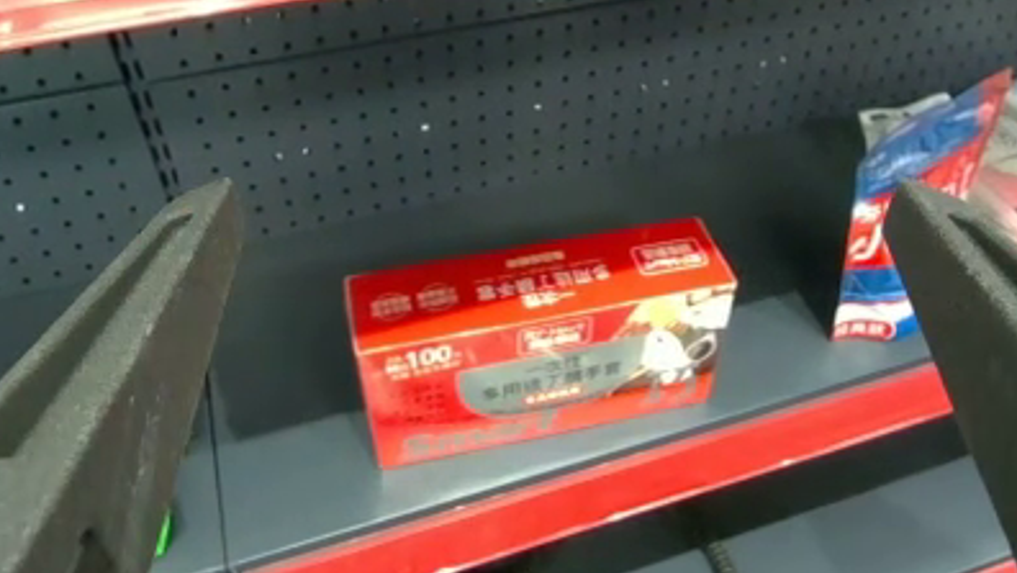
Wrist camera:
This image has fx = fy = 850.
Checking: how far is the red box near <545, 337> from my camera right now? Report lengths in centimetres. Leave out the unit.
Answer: 51.7
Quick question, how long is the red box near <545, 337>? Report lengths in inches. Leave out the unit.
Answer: 9.3
